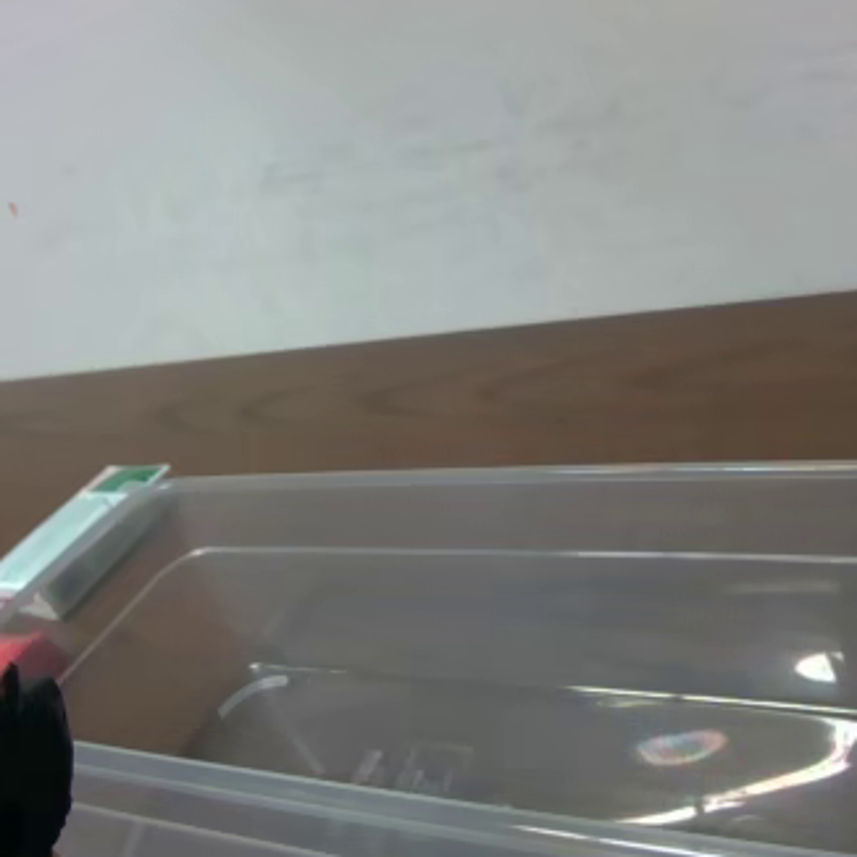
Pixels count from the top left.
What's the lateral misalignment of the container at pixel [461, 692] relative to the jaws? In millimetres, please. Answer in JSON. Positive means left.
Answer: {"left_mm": 11}
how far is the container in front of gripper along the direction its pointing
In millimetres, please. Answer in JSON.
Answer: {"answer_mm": 196}
